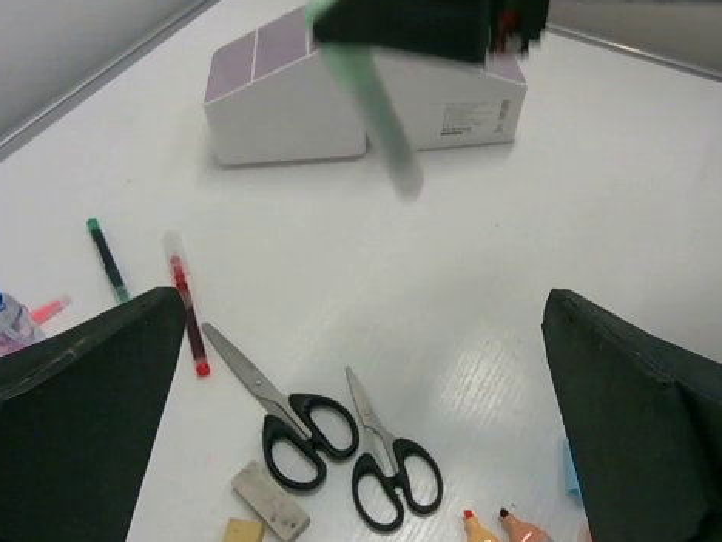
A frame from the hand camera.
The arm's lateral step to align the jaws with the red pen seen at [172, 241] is 17.7 centimetres left.
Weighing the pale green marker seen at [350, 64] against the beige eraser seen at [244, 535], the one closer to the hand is the pale green marker.
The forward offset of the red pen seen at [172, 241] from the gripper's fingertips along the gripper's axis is 24.3 centimetres.
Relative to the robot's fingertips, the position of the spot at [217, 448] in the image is lower.
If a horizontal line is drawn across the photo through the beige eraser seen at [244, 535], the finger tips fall above it.
